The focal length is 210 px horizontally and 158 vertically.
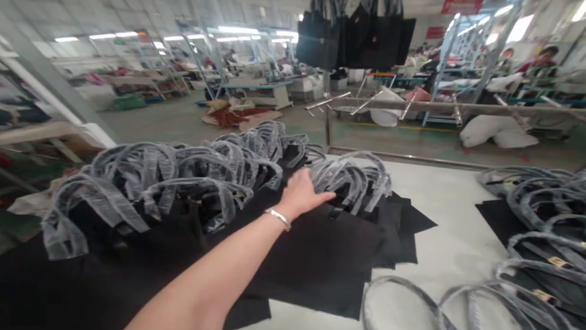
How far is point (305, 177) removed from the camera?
0.444 m

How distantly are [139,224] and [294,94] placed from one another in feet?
18.010

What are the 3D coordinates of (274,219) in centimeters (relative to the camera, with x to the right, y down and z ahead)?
(-2.9, 11.8, 33.5)

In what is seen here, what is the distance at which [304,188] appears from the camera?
0.417 m

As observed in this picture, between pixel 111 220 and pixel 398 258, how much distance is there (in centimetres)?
73.4

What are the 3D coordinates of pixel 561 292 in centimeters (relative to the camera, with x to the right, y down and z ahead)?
(59.4, 37.3, 33.8)

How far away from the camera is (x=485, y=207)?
0.638m

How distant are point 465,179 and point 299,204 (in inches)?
32.88

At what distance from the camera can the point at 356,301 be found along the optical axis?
0.437m

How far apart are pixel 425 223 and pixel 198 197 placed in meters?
0.716

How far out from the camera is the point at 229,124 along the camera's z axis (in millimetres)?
4207

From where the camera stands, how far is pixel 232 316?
0.449 metres

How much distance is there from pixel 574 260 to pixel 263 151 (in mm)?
987

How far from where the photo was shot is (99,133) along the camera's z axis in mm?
694

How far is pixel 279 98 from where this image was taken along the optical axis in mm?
4916

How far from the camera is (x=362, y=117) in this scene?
3970 millimetres

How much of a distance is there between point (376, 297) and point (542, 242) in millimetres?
468

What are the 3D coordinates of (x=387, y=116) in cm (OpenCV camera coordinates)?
(158.0, -107.7, 345.7)
